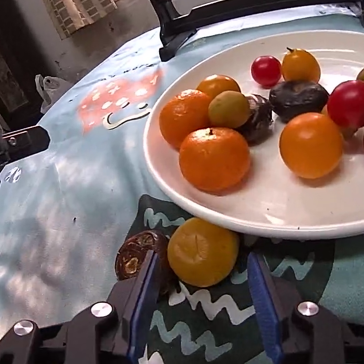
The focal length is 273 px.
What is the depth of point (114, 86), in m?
0.406
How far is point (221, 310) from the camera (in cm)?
13.0
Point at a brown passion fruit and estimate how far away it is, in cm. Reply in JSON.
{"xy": [134, 259], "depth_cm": 15.3}
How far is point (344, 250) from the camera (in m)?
0.130
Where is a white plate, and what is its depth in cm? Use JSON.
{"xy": [298, 210], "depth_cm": 14.8}
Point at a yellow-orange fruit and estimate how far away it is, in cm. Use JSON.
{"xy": [203, 252], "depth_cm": 13.5}
